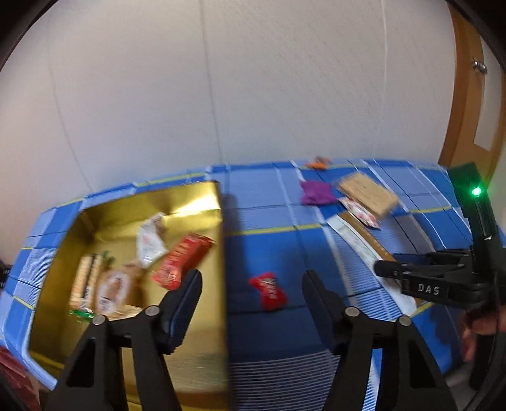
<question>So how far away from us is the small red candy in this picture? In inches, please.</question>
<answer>About 7.4 inches.</answer>
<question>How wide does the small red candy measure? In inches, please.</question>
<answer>About 0.9 inches.</answer>
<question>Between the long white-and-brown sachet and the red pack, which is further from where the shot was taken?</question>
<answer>The long white-and-brown sachet.</answer>
